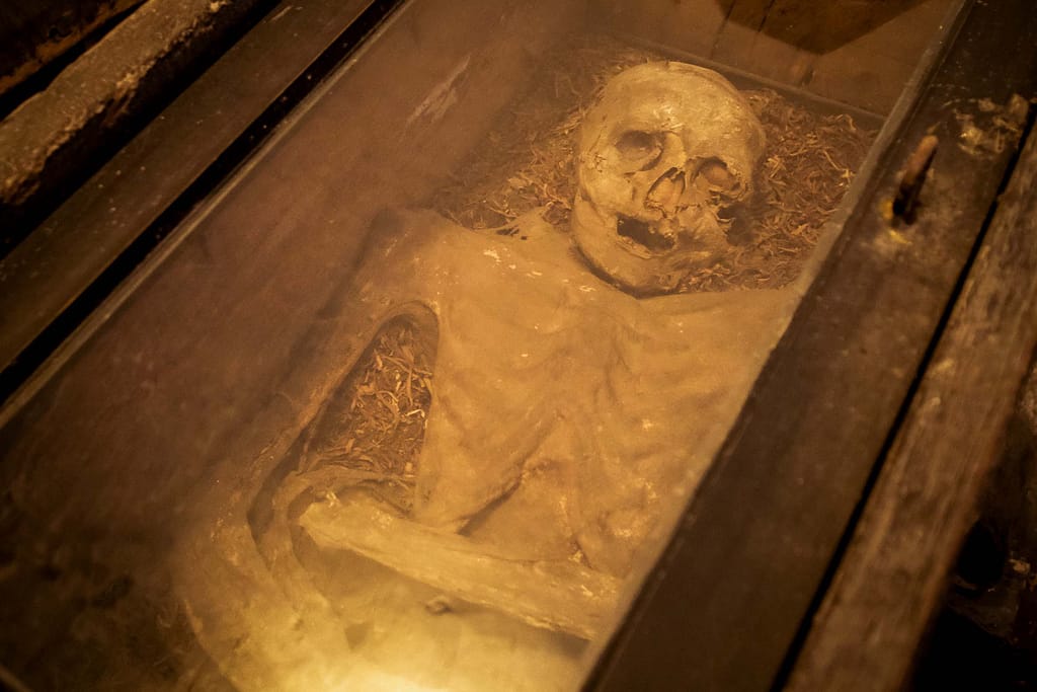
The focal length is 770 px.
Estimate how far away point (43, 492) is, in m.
0.468
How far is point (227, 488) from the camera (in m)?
0.573
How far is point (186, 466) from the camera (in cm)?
55.6
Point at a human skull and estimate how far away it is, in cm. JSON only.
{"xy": [663, 174], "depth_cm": 67.8}
